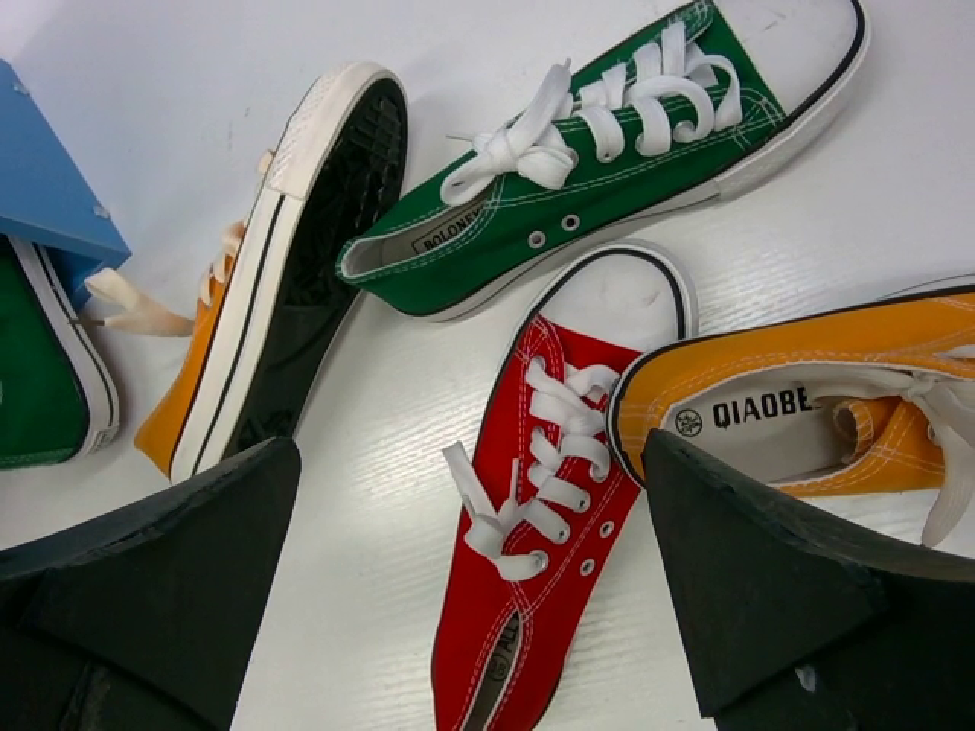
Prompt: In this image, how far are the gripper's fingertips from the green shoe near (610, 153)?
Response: 15.7 cm

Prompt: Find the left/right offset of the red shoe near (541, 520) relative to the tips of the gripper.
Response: right by 2.6 cm

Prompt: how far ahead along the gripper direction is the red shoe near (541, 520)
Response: 2.8 cm

